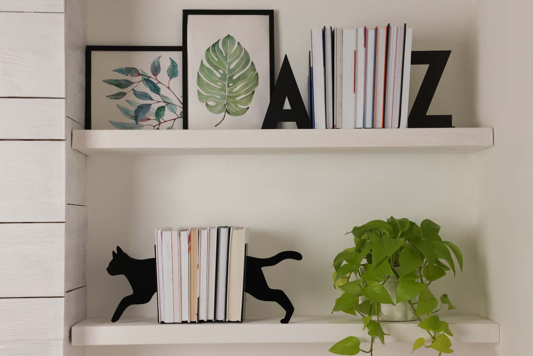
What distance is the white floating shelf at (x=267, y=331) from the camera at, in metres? 1.162 m
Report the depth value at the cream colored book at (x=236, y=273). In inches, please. 46.2 in
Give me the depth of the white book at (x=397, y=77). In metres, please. 1.198 m
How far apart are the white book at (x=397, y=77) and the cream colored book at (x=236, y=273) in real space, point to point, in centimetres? 57.1 cm
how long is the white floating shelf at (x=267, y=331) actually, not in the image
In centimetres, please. 93.5 cm
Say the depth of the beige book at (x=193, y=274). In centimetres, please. 117.1 cm
